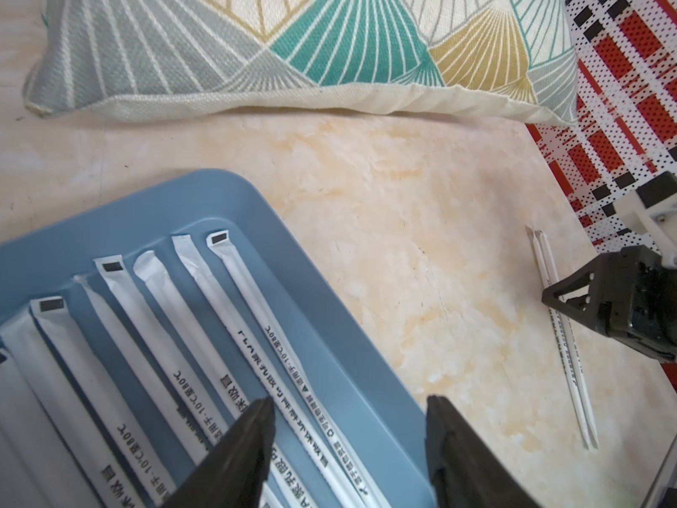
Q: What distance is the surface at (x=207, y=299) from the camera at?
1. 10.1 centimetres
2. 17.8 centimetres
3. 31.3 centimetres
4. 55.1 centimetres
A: 2
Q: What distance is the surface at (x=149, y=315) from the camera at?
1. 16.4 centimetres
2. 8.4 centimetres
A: 1
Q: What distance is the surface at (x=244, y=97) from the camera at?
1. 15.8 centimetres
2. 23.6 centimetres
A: 1
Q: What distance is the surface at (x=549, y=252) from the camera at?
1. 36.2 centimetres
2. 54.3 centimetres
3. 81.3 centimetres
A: 1
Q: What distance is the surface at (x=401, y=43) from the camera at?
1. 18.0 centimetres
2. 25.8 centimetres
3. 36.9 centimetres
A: 1
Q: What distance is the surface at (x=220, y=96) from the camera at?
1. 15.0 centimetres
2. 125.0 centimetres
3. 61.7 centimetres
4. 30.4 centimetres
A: 1
